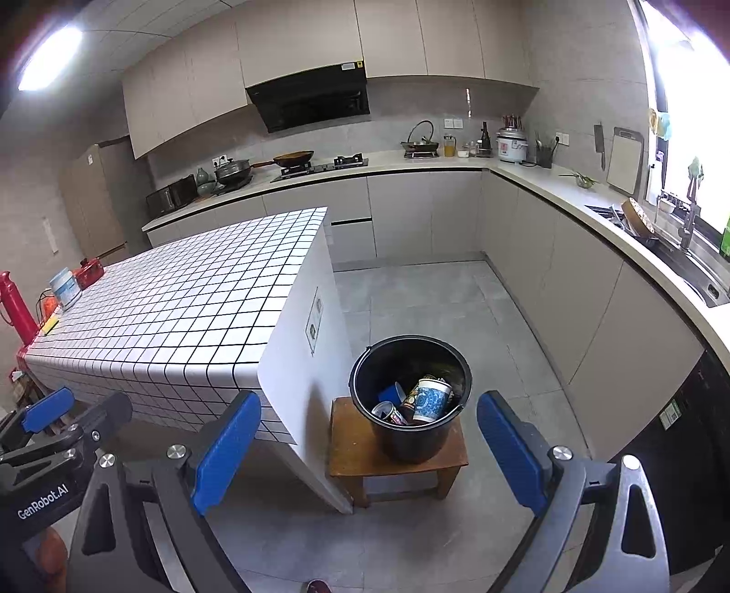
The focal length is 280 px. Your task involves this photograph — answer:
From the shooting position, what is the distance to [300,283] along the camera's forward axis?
56.8 centimetres

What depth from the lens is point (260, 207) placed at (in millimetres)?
1939

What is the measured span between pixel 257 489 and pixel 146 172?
320.6cm

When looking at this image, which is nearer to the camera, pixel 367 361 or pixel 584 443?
pixel 367 361

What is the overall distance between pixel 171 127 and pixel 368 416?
9.091 feet

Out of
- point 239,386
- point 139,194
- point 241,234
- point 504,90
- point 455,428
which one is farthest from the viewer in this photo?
point 139,194

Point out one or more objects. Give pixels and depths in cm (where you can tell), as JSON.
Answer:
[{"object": "white tub", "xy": [66, 288]}, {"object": "bin", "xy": [411, 438], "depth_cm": 50.7}, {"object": "patterned paper cup", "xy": [431, 399], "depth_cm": 54.5}, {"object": "can", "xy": [388, 413]}, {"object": "stool", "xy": [351, 449], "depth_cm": 68.6}, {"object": "tabletop", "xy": [192, 301], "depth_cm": 50.0}]

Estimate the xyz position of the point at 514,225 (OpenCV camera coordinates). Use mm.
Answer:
(892, -537, 1488)

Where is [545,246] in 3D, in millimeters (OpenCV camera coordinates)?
(886, -338, 1174)

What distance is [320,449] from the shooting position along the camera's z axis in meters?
0.637

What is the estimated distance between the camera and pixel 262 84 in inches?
58.12

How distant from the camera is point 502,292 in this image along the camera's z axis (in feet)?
6.009

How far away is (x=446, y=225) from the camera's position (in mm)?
2021

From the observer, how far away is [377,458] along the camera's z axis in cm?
65.9

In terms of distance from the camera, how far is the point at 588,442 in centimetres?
86.0

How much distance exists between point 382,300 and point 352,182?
0.861 m

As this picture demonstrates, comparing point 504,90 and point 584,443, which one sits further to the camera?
point 504,90

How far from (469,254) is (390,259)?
0.655m
